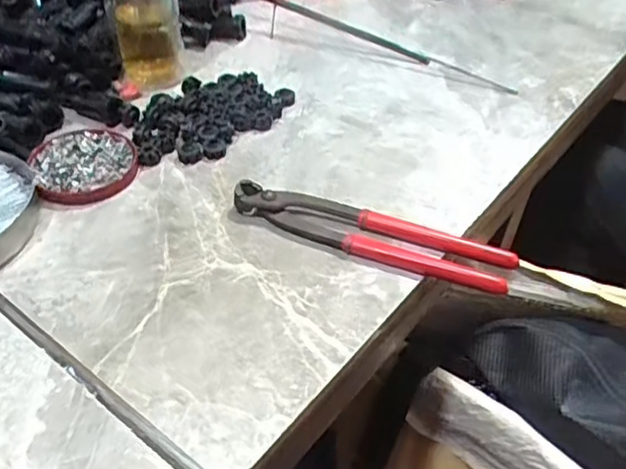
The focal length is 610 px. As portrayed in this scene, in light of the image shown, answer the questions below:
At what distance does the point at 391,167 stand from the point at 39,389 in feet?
0.982

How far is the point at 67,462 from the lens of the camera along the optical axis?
0.315 metres

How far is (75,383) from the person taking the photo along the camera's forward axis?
348mm

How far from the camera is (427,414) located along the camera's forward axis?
62.3 cm

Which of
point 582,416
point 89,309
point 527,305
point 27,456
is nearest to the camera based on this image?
point 27,456

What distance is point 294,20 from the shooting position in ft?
2.175

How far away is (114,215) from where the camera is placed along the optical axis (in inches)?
17.61

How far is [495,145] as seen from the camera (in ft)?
1.712

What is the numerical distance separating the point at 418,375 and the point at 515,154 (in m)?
0.249

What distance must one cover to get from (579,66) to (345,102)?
0.249m

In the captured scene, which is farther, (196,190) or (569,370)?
(569,370)

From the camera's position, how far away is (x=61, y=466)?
1.027ft

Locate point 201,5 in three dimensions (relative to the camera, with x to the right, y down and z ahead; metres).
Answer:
(-0.112, -0.231, 0.616)

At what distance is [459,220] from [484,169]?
0.071 m

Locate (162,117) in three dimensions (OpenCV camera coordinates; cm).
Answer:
(-12.6, -9.8, 51.5)

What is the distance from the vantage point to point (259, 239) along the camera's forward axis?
436 mm

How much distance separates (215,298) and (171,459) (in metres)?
0.109

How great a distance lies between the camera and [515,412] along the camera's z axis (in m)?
0.568

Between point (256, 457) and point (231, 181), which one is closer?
point (256, 457)

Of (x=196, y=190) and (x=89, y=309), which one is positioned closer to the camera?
(x=89, y=309)

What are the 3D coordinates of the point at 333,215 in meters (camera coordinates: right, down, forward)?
(0.015, -0.014, 0.436)

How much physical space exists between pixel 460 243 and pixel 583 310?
0.833ft

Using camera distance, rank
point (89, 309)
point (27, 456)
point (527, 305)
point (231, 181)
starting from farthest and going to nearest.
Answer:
point (527, 305), point (231, 181), point (89, 309), point (27, 456)
